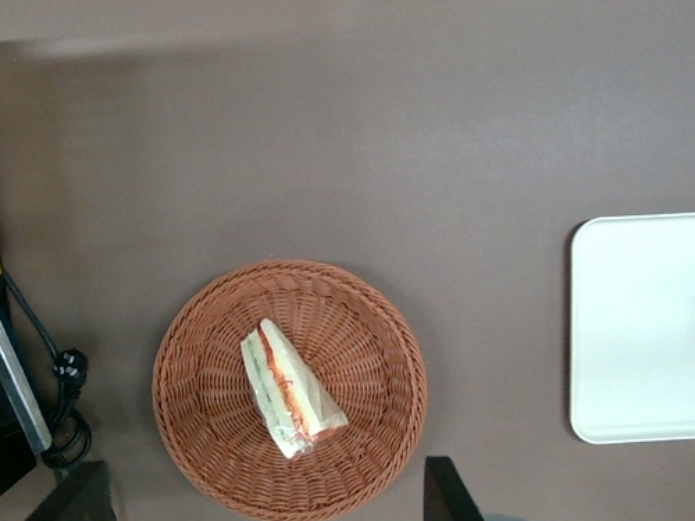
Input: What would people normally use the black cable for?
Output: It is normally used to carry electrical power or signals to a device.
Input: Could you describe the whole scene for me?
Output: The view looks down on a plain grey surface with a round brown wicker basket holding a wedge-shaped sandwich in clear wrapping. A white rectangular tray with rounded corners is partly visible at the right edge. Along the left edge there is a coiled black cable beside a dark object with a silvery strip, and dark gripper parts poke in at the bottom.
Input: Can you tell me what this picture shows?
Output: A wrapped sandwich sits in a round woven basket on a grey surface, with a white tray to the right and a black cable to the left.
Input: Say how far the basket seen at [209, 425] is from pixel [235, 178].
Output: 11.2 in
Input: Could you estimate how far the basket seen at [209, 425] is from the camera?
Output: 24.0 in
